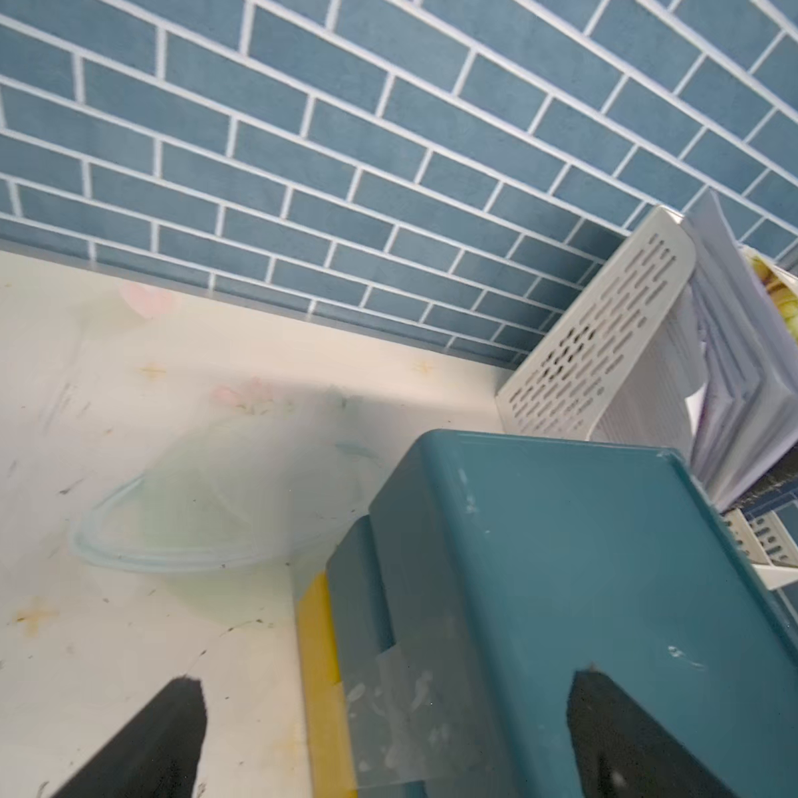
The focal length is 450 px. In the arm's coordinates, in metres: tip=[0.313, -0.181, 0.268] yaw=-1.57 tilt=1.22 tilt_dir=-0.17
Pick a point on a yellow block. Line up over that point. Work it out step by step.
Yellow block: at (318, 646)
Spot straight below the gripper: (207, 779)
Gap right in the image ≈ 0.045 m
Gap up in the image ≈ 0.063 m
Image right, in the arm's axes = (cos(yaw), sin(yaw)) = (cos(-1.57), sin(-1.57)) = (0.001, -1.000)
Image up, in the arm's axes = (-sin(yaw), cos(yaw)) = (1.000, 0.001)
Move = gap right × image right + gap up × image up = 0.045 × (0.001, -1.000) + 0.063 × (1.000, 0.001) = (0.063, -0.045) m
Goal = tip + move = (0.313, -0.181) + (0.063, -0.045) = (0.376, -0.226) m
Distance to move = √(0.063² + (-0.045)²) = 0.077 m
Already lined up (within 0.02 m)? 0.077 ≥ 0.02, so no
